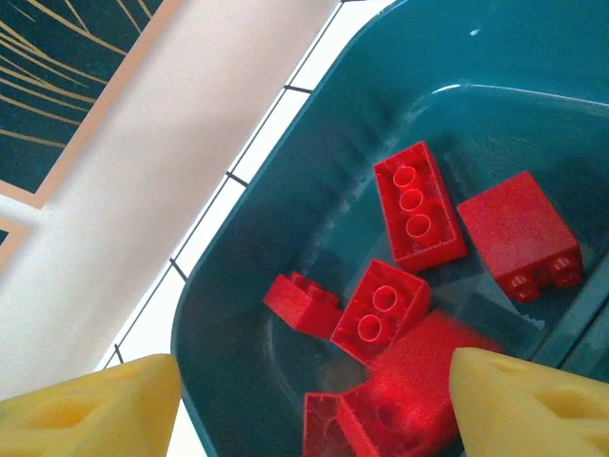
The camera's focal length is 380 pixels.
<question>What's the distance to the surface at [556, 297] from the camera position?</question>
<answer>15.7 centimetres</answer>
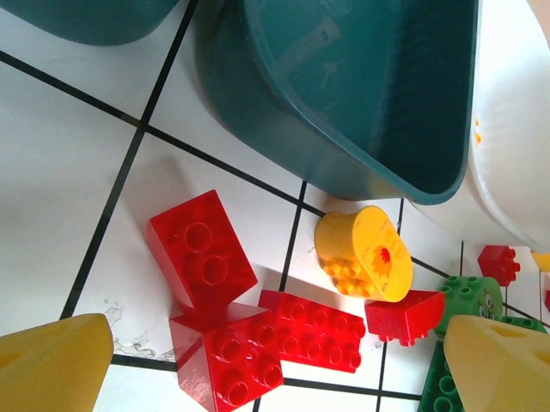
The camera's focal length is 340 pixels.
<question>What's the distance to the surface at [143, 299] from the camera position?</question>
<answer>14.8 centimetres</answer>
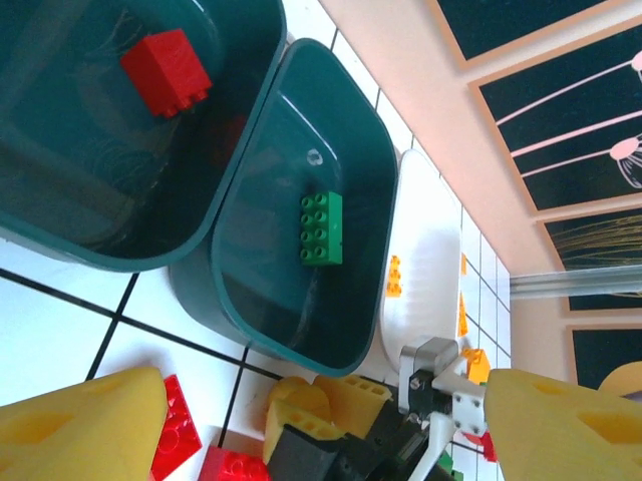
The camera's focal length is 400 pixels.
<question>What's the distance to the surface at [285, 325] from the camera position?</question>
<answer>32.7 centimetres</answer>
